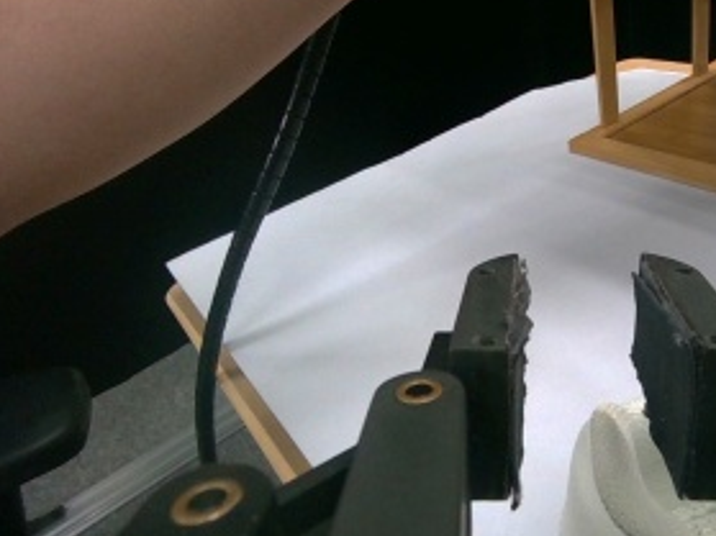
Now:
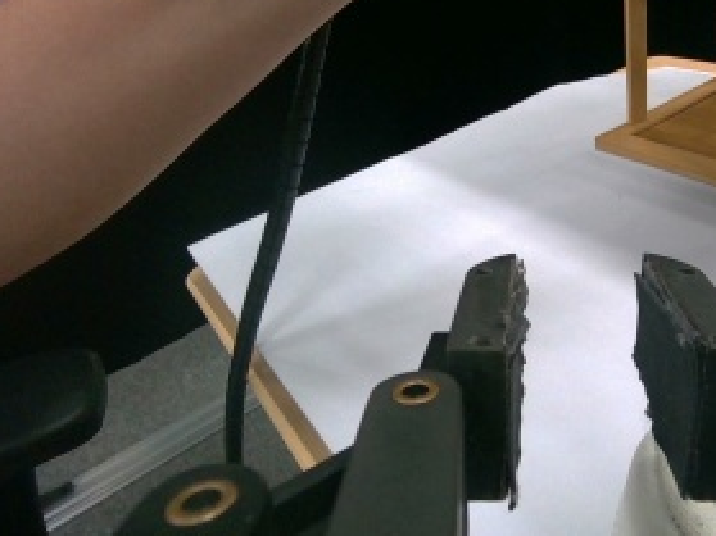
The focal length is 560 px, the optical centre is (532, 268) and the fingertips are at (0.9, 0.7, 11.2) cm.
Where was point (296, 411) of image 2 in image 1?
[272, 419]
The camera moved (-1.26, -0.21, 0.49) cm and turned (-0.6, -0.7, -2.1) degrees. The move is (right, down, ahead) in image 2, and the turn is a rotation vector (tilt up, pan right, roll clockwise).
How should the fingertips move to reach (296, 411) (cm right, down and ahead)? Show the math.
Match in image 1: (272, 419)
Lens distortion: small
With the camera's turn undone = (272, 419) rotated by (0.6, 0.7, 2.1) degrees = (276, 402)
Disparity in x = 276 - 296 = -20 px
Pixels from centre = 276 - 532 = -256 px
Depth = (focal length * move right - pixels from centre * move ahead) / disparity = (560 * (-1.26) - (-256) * 0.49) / (-20) = (-705.6 - (-125.44)) / (-20) = -580.16 / (-20) = 29.0 cm
Right of the camera: about -12.4 cm
Down from the camera: about 7.5 cm
Offset = (right, down, depth) - fingertips = (-12.4, 7.5, 29.0) - (0.9, 0.7, 11.2) = (-13.3, 6.8, 17.8) cm
Would closing now pinch that exact spot? no
